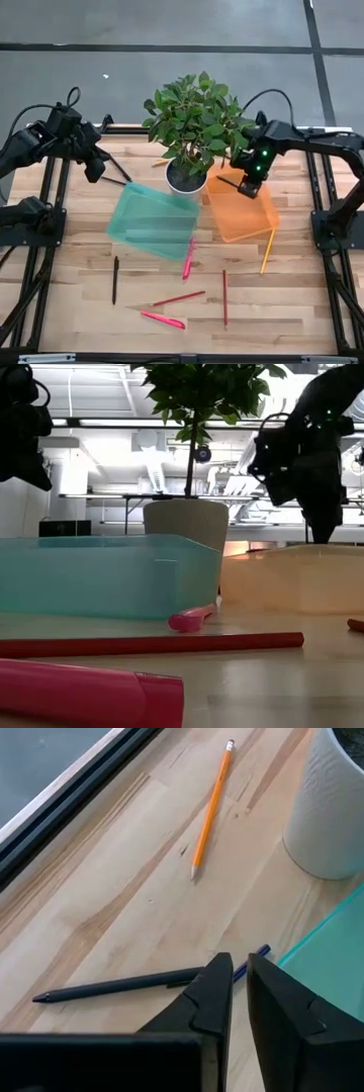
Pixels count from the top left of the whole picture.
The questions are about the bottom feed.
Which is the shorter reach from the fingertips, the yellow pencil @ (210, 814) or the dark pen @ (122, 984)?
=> the dark pen
